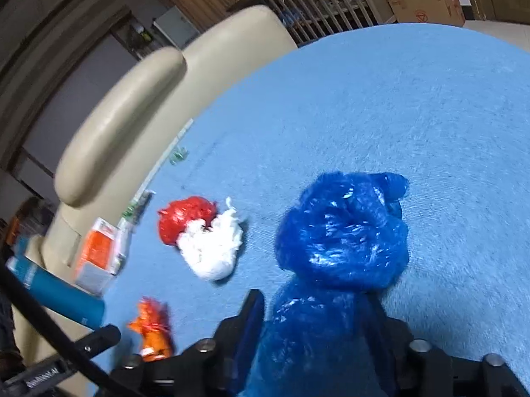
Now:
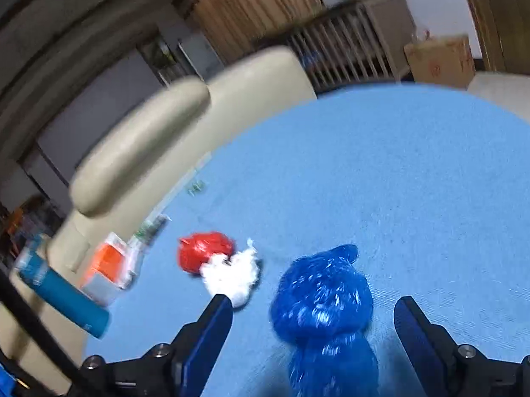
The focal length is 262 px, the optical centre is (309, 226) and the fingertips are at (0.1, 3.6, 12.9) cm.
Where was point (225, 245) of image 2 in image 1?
[206, 209]
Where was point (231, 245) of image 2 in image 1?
[212, 209]
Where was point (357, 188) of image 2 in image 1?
[349, 130]
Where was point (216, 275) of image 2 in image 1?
[194, 245]
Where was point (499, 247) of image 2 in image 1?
[529, 185]
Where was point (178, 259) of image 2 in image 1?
[159, 232]
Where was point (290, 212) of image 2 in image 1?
[274, 164]
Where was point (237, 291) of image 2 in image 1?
[220, 260]
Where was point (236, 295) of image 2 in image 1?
[219, 264]
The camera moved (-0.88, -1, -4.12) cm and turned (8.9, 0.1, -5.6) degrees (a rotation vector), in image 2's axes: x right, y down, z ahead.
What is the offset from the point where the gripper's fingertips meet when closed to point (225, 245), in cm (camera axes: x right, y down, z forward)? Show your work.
Match in image 1: (206, 209)
Lens distortion: too large to triangulate
Depth ≈ 29.7 cm
Right of the camera ≈ -9.9 cm
Down from the camera ≈ 2.2 cm
Offset = (right, down, depth) − fingertips = (-9.9, 2.2, 29.7) − (0.1, 3.6, 12.9) = (-10.0, -1.4, 16.8) cm
Between the fingers? no
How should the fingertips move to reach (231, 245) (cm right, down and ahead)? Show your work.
Match in image 1: (212, 209)
Lens distortion: too large to triangulate
Depth ≈ 30.5 cm
Right of the camera ≈ -9.4 cm
Down from the camera ≈ 2.3 cm
Offset = (right, down, depth) − fingertips = (-9.4, 2.3, 30.5) − (0.1, 3.6, 12.9) = (-9.5, -1.3, 17.6) cm
Between the fingers? no
